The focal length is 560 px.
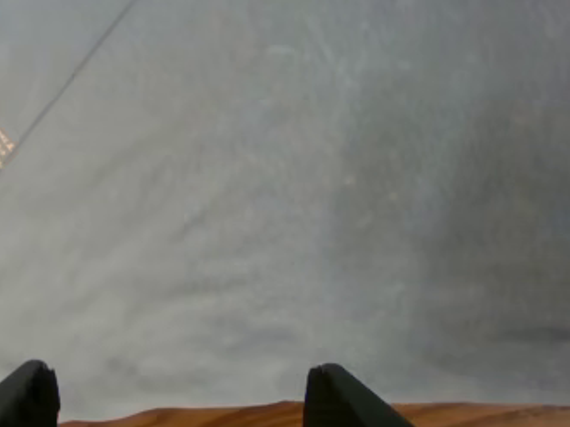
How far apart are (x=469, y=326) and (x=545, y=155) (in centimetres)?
5.7

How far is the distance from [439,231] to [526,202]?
2.4cm

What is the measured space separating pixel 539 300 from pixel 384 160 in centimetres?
5.5

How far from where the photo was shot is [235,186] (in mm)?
193

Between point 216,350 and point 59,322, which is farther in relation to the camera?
point 59,322

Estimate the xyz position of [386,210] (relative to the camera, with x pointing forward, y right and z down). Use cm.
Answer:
(17.2, 2.9, -0.1)

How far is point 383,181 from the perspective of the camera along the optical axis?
16.8 cm

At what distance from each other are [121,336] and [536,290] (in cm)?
18.1

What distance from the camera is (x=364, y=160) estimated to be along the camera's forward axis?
0.168 m

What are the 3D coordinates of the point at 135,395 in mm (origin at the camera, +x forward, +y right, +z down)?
(283, -77, 94)

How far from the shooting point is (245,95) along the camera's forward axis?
0.573 ft

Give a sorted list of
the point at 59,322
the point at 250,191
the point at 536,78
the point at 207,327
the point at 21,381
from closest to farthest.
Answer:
the point at 21,381 < the point at 536,78 < the point at 250,191 < the point at 207,327 < the point at 59,322

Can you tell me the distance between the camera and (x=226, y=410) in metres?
0.253

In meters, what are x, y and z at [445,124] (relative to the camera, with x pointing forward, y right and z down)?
(0.154, 0.040, -0.023)

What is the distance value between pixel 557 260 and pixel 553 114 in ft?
0.129

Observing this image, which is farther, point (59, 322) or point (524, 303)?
point (59, 322)

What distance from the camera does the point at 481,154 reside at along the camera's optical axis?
0.153 meters

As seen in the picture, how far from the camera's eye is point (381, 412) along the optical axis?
77mm

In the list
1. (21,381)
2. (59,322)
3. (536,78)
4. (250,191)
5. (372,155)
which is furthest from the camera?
(59,322)

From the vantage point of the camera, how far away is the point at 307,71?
0.163 m

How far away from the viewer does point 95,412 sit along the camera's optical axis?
311mm
